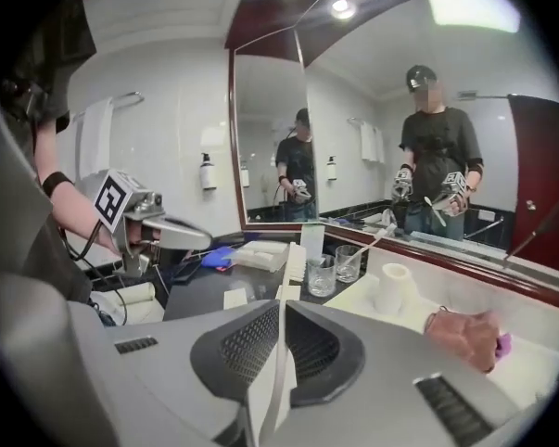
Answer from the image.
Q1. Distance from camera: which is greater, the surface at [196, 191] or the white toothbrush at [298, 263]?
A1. The surface at [196, 191]

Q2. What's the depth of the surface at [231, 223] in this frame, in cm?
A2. 68.5 centimetres

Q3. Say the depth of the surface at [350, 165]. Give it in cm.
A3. 104.9 centimetres

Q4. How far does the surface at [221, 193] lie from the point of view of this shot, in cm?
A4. 63.9 centimetres

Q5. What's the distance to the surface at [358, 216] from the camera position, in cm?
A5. 121.8 centimetres

